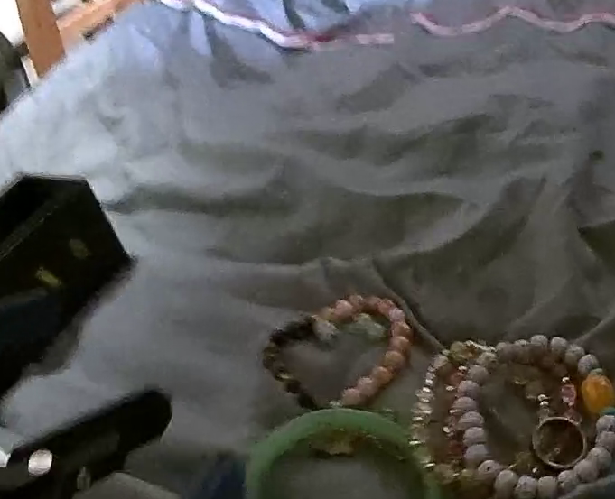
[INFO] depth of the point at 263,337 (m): 0.261
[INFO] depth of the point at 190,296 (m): 0.300
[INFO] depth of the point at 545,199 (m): 0.235
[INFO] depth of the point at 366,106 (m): 0.385
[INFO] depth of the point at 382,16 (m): 0.520
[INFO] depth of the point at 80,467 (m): 0.133
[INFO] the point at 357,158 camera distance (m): 0.328
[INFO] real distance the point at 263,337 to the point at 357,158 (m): 0.127
